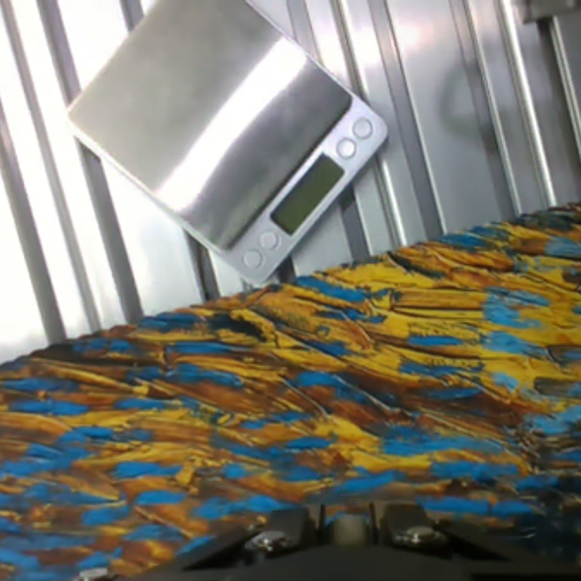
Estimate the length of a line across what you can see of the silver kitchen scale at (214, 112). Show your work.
Actual span ≈ 12.3 cm
Opposite edges: (127, 40), (326, 209)
Span in pixels = √((326 − 127)² + (209 − 40)²) = 261 px
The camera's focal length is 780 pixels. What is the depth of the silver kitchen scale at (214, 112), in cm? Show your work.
Depth = focal length × actual span ÷ span in pixels = 780 × 12.3 ÷ 261 = 36.8 cm
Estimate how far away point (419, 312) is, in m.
0.40
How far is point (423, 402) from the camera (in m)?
0.40
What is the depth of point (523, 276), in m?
0.40
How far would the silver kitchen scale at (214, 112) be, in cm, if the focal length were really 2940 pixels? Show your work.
Depth = focal length × actual span ÷ span in pixels = 2940 × 12.3 ÷ 261 = 138.6 cm
